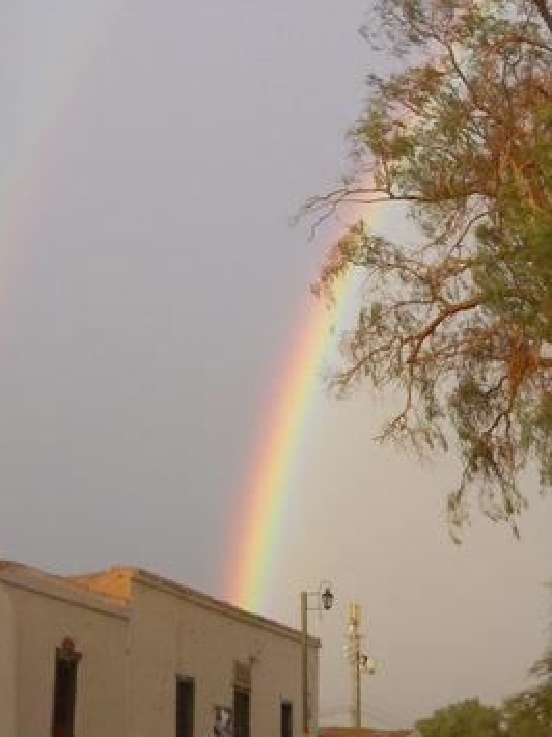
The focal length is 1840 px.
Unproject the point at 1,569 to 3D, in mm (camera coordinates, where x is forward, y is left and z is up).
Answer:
(27436, 4102, -3000)

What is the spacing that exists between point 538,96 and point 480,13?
162cm

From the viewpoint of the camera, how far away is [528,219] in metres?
20.9

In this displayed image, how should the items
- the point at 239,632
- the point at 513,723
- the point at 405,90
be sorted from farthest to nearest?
the point at 513,723
the point at 239,632
the point at 405,90

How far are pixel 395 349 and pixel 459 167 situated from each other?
290cm

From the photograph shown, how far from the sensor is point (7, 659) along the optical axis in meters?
26.4

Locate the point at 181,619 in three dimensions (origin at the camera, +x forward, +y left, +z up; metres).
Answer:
(35.51, 1.82, -4.84)

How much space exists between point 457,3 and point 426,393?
5.91 meters

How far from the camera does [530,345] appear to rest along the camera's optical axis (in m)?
25.1

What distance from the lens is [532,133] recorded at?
25.9m

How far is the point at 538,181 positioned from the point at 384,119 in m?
3.24

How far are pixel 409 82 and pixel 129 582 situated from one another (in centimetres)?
1059

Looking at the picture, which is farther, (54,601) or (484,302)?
(54,601)

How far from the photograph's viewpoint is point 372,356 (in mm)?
27372

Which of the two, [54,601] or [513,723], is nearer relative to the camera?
[54,601]

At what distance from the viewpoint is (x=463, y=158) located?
26.5 meters

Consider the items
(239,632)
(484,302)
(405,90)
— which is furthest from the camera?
(239,632)

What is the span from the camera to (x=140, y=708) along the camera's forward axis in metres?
33.0

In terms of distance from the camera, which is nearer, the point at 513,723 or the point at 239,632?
the point at 239,632

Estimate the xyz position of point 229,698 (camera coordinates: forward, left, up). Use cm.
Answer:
(3872, 98, -693)

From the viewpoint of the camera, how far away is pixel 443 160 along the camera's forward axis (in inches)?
1042

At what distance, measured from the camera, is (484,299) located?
22.5m

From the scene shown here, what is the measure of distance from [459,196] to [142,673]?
11.6m
